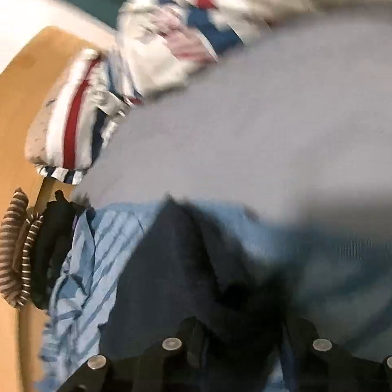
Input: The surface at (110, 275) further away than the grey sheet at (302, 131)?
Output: Yes
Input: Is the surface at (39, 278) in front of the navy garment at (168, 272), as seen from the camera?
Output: No
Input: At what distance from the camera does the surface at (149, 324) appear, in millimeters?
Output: 192 mm
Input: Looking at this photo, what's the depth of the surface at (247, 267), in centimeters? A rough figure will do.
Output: 17 cm
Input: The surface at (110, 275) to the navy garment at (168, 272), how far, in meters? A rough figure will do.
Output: 0.20 m
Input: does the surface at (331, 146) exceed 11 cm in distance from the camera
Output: Yes
